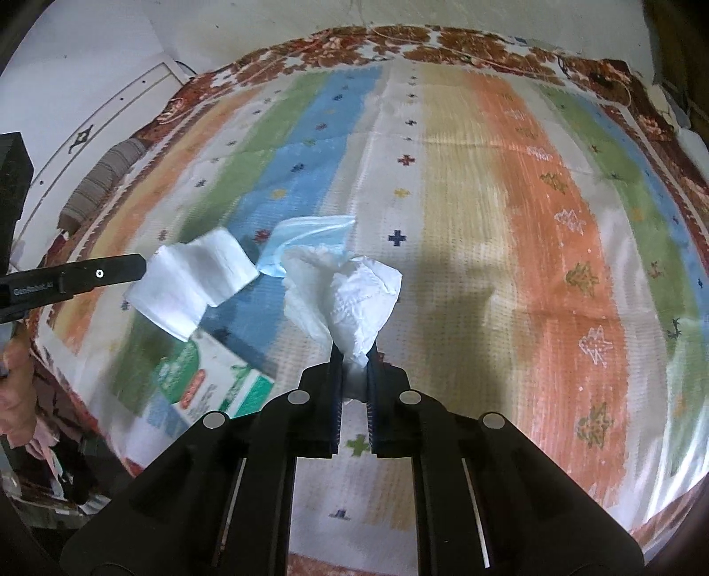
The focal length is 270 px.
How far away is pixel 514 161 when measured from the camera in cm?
27.7

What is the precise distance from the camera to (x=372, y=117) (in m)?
0.37

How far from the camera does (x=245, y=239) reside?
0.931 feet

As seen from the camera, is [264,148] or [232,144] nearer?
[264,148]

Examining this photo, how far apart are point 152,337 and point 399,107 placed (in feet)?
1.57

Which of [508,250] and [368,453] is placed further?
[508,250]

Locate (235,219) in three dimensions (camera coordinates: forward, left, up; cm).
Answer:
(30.4, 14.2, 7.3)

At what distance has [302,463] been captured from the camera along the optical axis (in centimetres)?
15.3

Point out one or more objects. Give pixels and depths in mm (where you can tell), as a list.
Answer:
- green-and-white carton [208, 381]: 170 mm
- face mask [310, 239]
- crumpled tissue [359, 306]: 101 mm
- bedspread [510, 266]: 209 mm

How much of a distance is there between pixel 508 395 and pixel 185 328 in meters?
0.25

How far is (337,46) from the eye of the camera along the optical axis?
66.1cm

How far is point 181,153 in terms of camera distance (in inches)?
19.33

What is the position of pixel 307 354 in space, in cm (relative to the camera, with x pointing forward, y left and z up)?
(19.9, 3.3, -5.6)

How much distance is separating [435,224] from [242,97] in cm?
70.7

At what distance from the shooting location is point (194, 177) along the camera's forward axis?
1.316 feet

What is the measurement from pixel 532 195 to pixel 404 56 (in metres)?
0.61

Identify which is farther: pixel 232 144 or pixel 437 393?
pixel 232 144

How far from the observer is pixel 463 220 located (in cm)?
24.0
